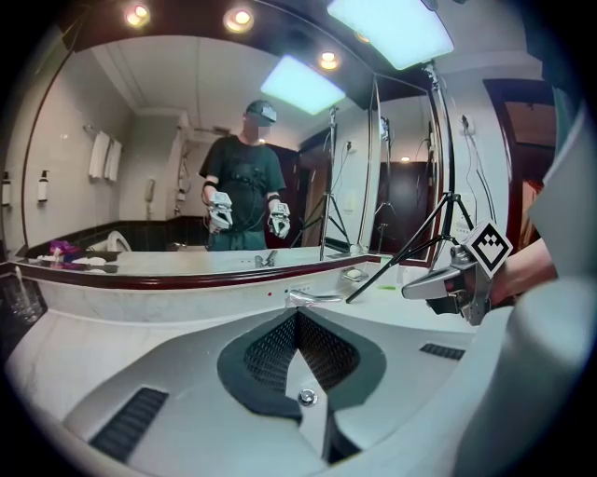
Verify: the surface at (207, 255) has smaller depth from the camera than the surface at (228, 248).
yes

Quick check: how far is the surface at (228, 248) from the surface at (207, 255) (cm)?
Straight line: 15cm.

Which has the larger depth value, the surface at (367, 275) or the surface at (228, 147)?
My answer is the surface at (228, 147).

